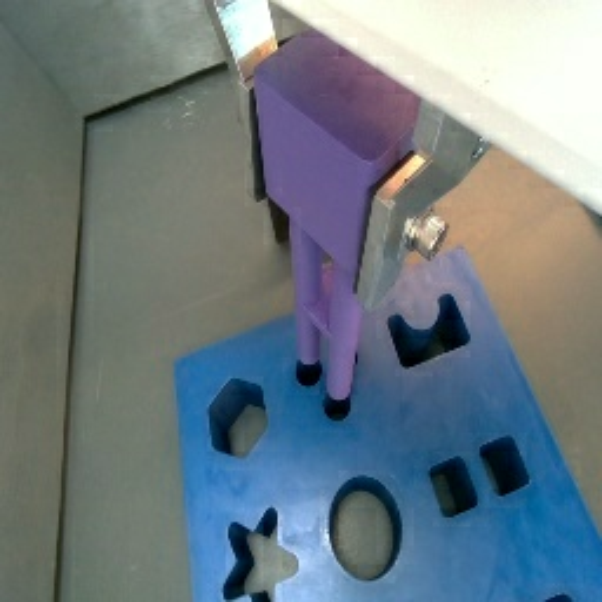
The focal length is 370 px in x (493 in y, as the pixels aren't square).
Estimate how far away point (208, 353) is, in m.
0.273
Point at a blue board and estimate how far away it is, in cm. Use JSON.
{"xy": [487, 504], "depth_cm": 21.4}
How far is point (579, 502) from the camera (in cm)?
20.8
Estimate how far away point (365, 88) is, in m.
0.123
